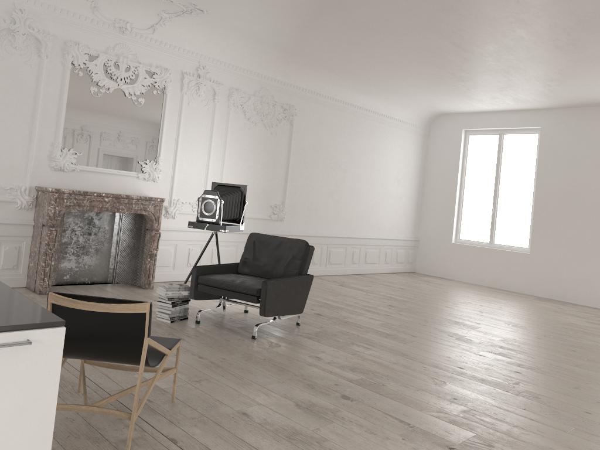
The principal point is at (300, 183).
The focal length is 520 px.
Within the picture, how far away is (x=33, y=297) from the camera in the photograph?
5819 mm

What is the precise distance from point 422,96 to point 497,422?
314 inches

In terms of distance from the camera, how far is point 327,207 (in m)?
10.1

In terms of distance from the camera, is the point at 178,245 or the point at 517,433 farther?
the point at 178,245

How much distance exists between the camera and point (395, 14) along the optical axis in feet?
21.1

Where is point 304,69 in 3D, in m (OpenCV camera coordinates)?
(0.09, -2.03, 9.22)

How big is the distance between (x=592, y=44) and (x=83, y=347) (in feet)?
22.6

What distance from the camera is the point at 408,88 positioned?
10.2 m

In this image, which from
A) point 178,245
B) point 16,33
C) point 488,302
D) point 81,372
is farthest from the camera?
point 488,302

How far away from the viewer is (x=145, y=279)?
6979 millimetres

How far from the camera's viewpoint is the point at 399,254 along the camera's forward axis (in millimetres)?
11930

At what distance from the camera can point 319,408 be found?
3.51 metres

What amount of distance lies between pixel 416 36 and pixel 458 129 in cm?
536

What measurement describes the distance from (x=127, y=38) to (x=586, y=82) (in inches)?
284

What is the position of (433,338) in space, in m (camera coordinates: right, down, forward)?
(1.52, 1.76, 5.88)

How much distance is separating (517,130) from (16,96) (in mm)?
9522

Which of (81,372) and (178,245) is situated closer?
(81,372)

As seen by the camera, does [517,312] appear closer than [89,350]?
No

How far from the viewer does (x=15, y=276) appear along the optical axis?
6.22m

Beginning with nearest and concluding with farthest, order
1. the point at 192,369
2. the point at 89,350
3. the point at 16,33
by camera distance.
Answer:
1. the point at 89,350
2. the point at 192,369
3. the point at 16,33

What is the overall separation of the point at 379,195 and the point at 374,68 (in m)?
3.27

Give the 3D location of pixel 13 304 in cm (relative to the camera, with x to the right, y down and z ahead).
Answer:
(-107, 45, 193)

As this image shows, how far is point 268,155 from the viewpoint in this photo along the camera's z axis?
29.5 ft
